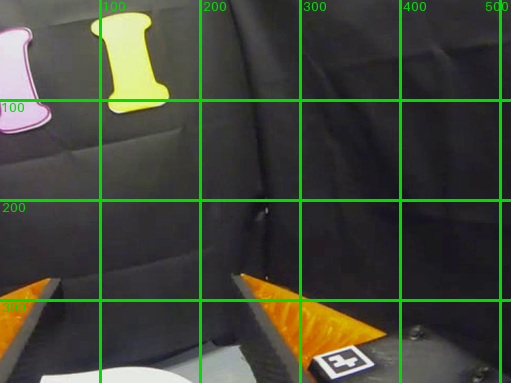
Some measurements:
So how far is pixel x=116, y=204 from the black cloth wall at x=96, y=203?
1.9 inches

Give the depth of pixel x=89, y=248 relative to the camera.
30.0 inches

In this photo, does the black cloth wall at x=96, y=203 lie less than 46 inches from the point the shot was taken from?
yes

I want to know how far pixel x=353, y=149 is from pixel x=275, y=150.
8.9 inches

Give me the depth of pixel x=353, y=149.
31.2 inches

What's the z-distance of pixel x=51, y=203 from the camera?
27.8 inches

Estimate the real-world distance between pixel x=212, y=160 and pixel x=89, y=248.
15.9 inches

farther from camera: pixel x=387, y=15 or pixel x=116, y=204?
pixel x=116, y=204

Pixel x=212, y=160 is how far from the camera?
34.8 inches

